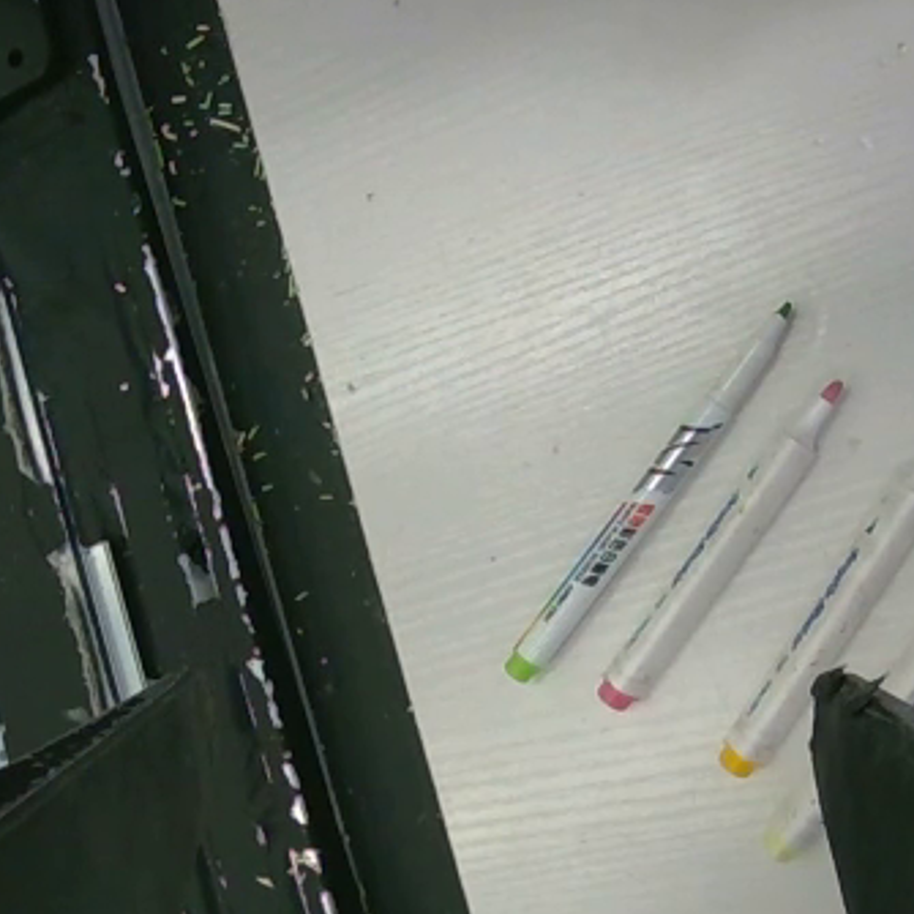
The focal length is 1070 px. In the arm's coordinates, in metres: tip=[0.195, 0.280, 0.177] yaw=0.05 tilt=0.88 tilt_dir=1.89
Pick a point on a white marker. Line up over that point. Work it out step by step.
White marker: at (574, 598)
Spot straight below the gripper: (688, 602)
Offset right in the image ≈ -0.033 m
Offset up in the image ≈ 0.000 m
Image right, in the arm's axes = (cos(yaw), sin(yaw)) = (cos(0.05), sin(0.05)) = (0.999, 0.050)
Image up, in the arm's axes = (-sin(yaw), cos(yaw)) = (-0.050, 0.999)
Move = offset right × image right + offset up × image up = -0.033 × (0.999, 0.050) + 0.000 × (-0.050, 0.999) = (-0.033, -0.002) m
New position = tip + move = (0.195, 0.280) + (-0.033, -0.002) = (0.162, 0.278) m
Distance to move = √((-0.033)² + (-0.002)²) = 0.033 m
Lined up already (within 0.02 m)? 0.033 ≥ 0.02, so no
